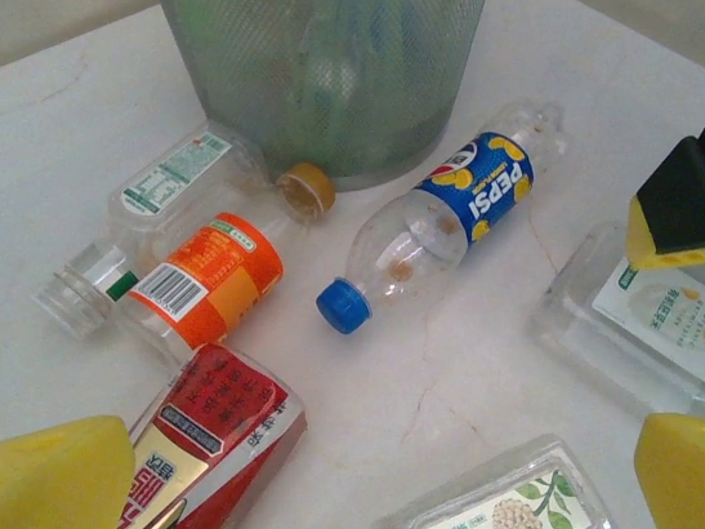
front-most of the spot at (307,354), the spot at (507,83) ... the spot at (307,354)
front-most of the bin near (324,59), the spot at (449,307) ... the bin near (324,59)
front-most of the Pepsi bottle near (442,221), the spot at (694,154) ... the spot at (694,154)
front-most of the spot at (468,218), the spot at (39,240) ... the spot at (468,218)
depth at the spot at (121,19) ... 20 in
the bin near (324,59) to the Pepsi bottle near (442,221) straight line ... 5 in
